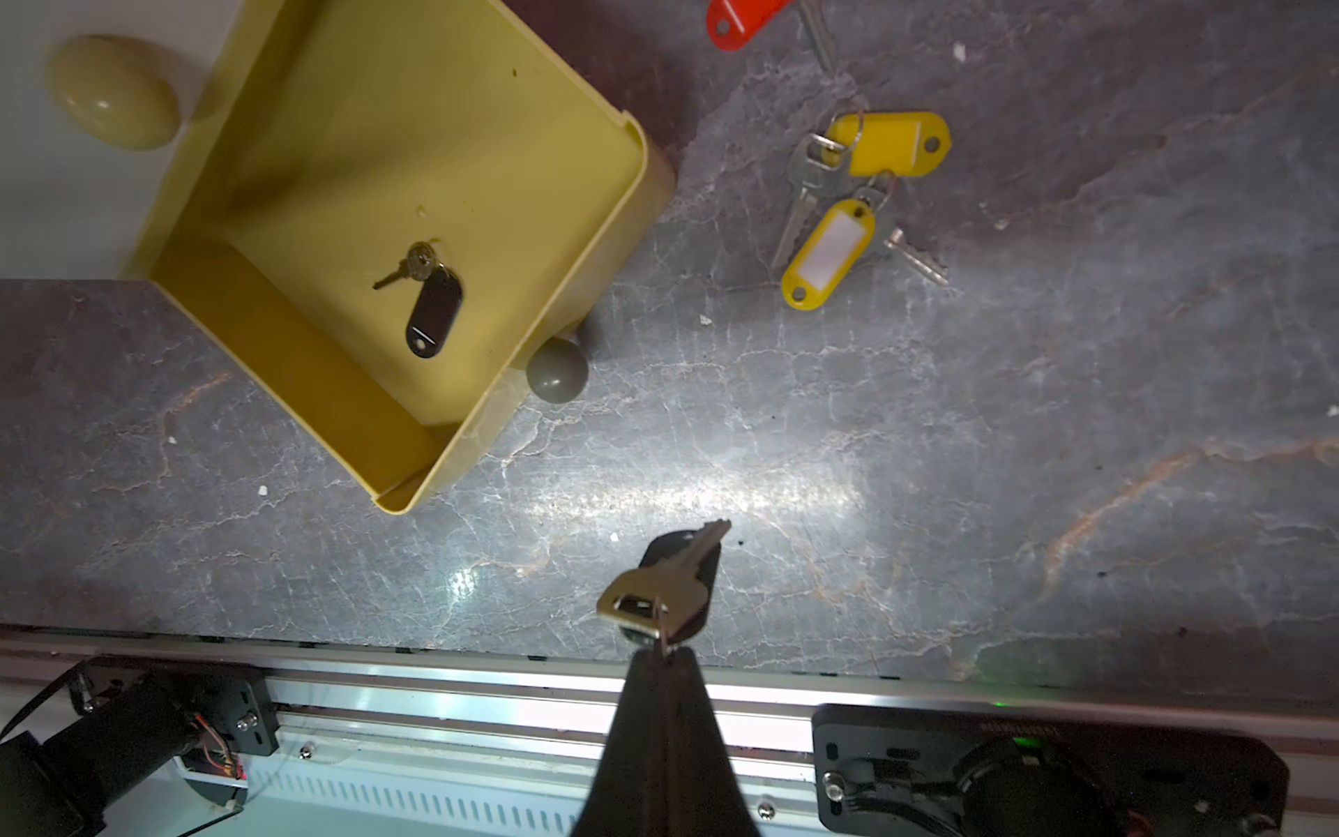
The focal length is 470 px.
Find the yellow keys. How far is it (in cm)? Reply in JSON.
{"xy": [856, 210], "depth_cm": 20.2}
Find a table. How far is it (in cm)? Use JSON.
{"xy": [1015, 436], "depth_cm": 21.1}
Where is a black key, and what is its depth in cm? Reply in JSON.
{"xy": [664, 587], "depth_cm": 10.5}
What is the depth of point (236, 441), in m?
0.320
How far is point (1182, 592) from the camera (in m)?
0.209
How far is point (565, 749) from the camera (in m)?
0.312
